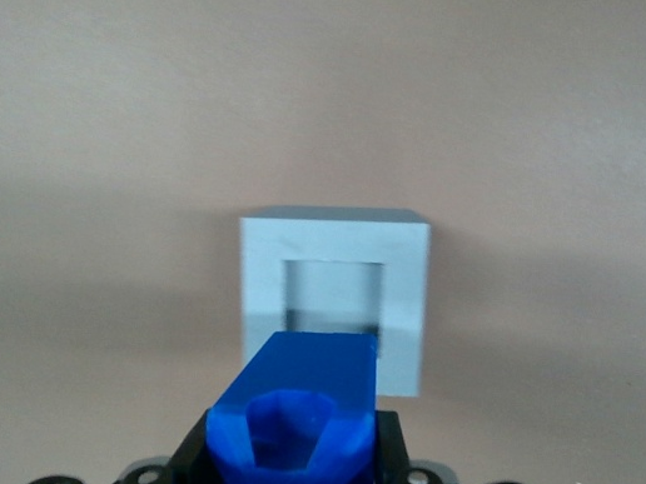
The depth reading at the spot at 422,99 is 30 centimeters.
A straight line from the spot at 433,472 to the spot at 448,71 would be 25 centimeters long.
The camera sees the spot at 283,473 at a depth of 12 centimeters.
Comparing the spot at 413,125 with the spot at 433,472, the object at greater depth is the spot at 413,125.
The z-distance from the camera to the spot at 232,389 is 14 centimeters.
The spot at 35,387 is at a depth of 34 centimeters.
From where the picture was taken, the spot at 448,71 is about 29 centimeters away.
